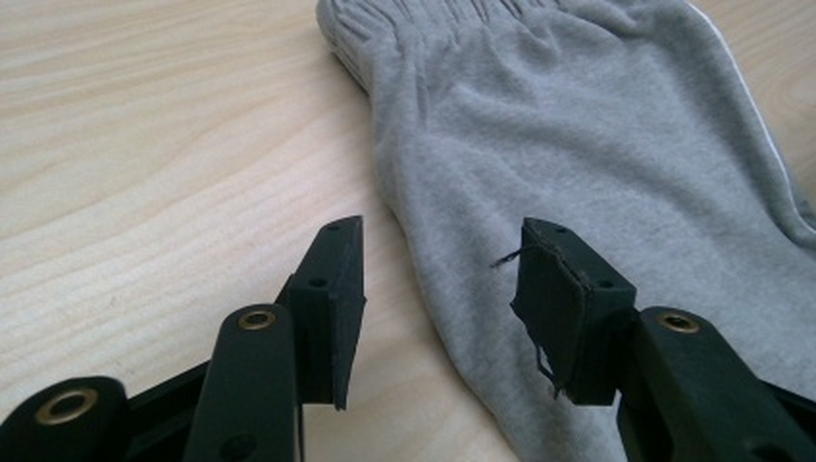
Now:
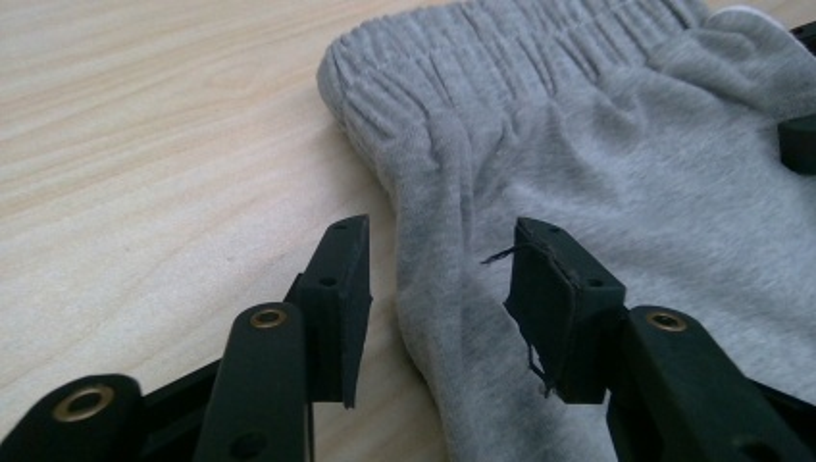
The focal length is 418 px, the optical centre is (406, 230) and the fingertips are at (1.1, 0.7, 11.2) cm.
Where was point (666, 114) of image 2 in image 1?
[575, 45]
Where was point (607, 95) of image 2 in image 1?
[526, 26]
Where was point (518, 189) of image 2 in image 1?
[461, 88]
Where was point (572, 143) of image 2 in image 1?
[500, 57]
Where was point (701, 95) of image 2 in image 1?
[600, 30]
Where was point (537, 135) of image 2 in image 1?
[474, 50]
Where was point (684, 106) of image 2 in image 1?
[587, 39]
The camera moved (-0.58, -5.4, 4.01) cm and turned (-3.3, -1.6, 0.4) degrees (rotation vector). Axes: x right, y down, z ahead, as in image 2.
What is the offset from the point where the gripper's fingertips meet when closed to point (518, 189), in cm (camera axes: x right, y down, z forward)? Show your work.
Same point in image 1: (461, 88)
Lens distortion: small
With the camera's turn undone = (461, 88) rotated by (3.3, 1.6, -0.4) degrees = (473, 59)
Shift in y = 59 - 189 = -130 px
Pixels from centre = 59 - 230 = -171 px
Depth = (focal length × move down - pixels from centre × move ahead) / shift = (418 × (-5.4) - (-171) × 4.01) / (-130) = (-2257.2 - (-685.71)) / (-130) = -1571.49 / (-130) = 12.1 cm
Right of the camera = (x - centre x) × depth / focal length = (518 - 406) × 12.1 / 418 = 3.2 cm
Down from the camera = (y - centre y) × depth / focal length = (189 - 230) × 12.1 / 418 = -1.2 cm
From the fingertips = (right, down, depth) - fingertips = (3.2, -1.2, 12.1) - (1.1, 0.7, 11.2) = (2.1, -1.9, 0.9) cm
Would closing now pinch that exact spot? maybe
